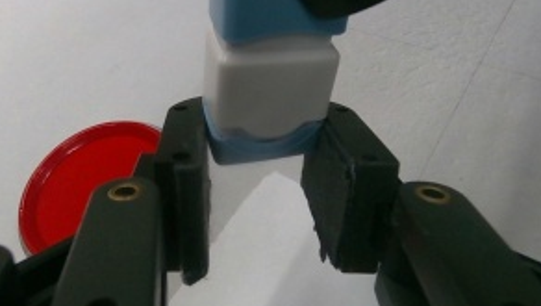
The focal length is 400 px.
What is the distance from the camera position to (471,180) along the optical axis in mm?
173

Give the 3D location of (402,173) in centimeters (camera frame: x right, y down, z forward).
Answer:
(5.6, 0.9, 17.8)

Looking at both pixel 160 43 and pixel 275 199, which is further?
pixel 160 43

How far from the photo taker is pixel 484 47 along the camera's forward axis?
0.216m

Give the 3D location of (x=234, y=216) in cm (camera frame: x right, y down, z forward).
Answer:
(-1.6, 2.7, 17.3)

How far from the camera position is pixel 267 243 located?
0.164 metres

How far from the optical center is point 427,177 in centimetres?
17.6

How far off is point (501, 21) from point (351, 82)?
0.288 feet

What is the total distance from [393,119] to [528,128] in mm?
55

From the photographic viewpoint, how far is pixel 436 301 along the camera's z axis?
0.062 m

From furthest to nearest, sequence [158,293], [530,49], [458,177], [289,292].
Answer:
[530,49], [458,177], [289,292], [158,293]

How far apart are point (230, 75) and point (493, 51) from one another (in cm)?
18.4

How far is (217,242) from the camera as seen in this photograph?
16.6 cm

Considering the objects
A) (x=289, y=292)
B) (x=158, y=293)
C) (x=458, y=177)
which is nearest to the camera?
(x=158, y=293)

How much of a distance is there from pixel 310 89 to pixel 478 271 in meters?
0.045

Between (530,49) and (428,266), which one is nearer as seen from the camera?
(428,266)

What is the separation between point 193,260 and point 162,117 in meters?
0.140

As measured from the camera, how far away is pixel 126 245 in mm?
60

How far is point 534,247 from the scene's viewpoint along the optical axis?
155 millimetres

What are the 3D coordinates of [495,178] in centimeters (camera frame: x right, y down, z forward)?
(9.1, 1.1, 17.3)

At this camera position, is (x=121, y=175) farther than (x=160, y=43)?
No

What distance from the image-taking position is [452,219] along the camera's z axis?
0.237ft
